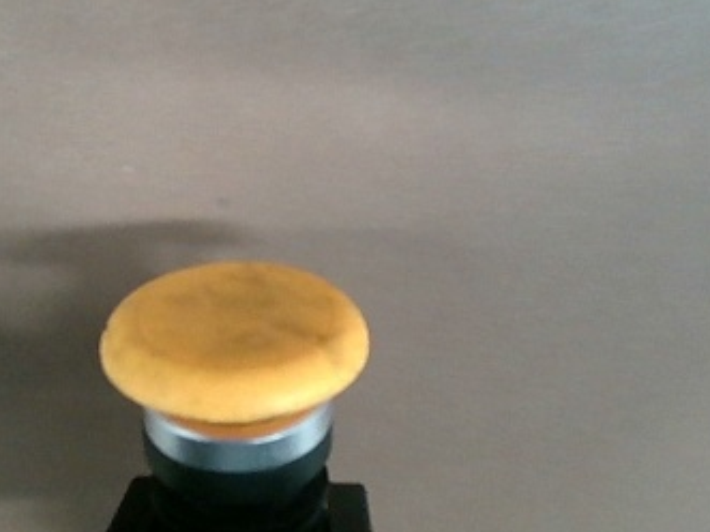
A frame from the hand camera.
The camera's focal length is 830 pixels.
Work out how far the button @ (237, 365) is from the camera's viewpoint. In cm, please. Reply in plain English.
From the viewpoint of this photo, the button @ (237, 365) is 11.4 cm away.

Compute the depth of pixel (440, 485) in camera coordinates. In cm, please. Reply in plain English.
The camera sees pixel (440, 485) at a depth of 19.4 cm.

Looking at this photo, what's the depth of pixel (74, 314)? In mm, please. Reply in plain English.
The distance between the lens and pixel (74, 314) is 152 mm.

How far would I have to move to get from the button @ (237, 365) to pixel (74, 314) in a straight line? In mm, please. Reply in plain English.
In the real scene, the button @ (237, 365) and pixel (74, 314) are separated by 53 mm, point to point.

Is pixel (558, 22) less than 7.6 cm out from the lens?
No

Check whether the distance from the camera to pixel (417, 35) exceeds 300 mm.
No

